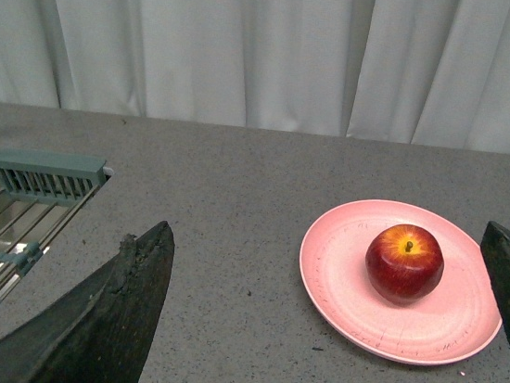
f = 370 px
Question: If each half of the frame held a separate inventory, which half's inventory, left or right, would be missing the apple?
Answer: left

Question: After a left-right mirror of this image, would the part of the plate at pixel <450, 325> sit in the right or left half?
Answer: left

